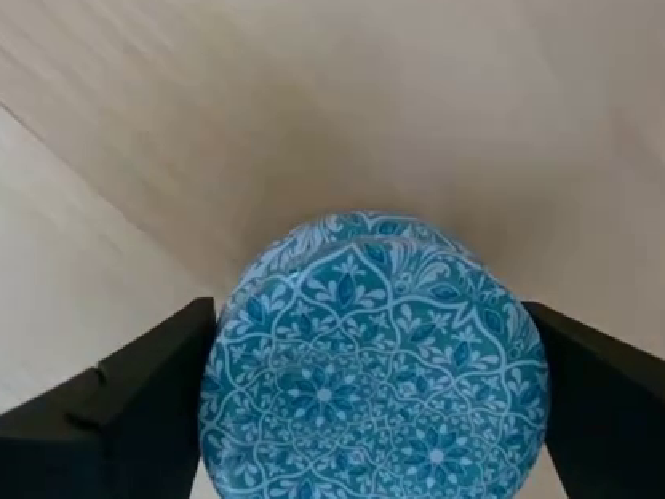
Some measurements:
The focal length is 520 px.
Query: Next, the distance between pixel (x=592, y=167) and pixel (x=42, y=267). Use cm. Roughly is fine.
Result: Approximately 13 cm.
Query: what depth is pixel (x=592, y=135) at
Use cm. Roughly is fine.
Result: I'd estimate 11 cm.
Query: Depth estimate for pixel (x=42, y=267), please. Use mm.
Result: Its depth is about 118 mm.
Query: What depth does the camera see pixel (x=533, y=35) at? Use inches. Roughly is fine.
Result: Approximately 4 in.
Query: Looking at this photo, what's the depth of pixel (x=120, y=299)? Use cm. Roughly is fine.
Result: That's 12 cm.
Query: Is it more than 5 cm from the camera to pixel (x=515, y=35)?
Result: Yes.
